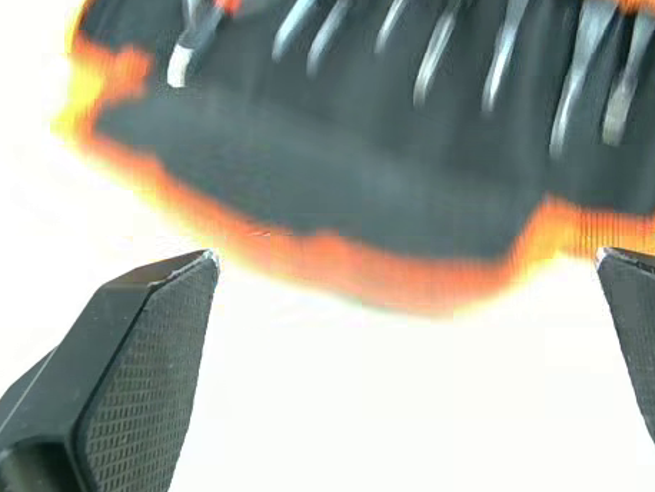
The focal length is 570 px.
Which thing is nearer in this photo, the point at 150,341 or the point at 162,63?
the point at 150,341

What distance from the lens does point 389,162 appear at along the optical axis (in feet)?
0.545

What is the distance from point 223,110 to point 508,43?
96 millimetres

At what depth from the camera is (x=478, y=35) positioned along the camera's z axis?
0.605ft

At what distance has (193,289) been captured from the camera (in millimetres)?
94

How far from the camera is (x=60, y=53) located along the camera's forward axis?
18.8 centimetres

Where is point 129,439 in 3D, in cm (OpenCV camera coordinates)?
(-2.3, 2.3, 6.8)

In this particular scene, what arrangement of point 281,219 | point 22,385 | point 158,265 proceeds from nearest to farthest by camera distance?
1. point 22,385
2. point 158,265
3. point 281,219

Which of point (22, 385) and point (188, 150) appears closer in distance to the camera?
point (22, 385)

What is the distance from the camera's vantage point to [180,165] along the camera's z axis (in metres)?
0.172

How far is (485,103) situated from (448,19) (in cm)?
3.6

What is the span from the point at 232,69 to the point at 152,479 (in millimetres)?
142

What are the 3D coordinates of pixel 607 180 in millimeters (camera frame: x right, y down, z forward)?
(82, -19, 159)

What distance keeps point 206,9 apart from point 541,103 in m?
0.120

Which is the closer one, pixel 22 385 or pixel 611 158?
pixel 22 385

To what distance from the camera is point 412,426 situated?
0.433 feet

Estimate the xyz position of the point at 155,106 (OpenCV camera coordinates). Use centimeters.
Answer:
(-5.6, -4.5, 18.2)

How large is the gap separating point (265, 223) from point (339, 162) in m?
0.029

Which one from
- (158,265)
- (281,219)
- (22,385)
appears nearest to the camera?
(22,385)

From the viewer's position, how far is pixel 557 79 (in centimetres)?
17.6

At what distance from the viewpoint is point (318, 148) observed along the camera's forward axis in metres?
0.170

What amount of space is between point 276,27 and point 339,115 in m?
0.045

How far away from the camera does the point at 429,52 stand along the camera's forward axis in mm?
184
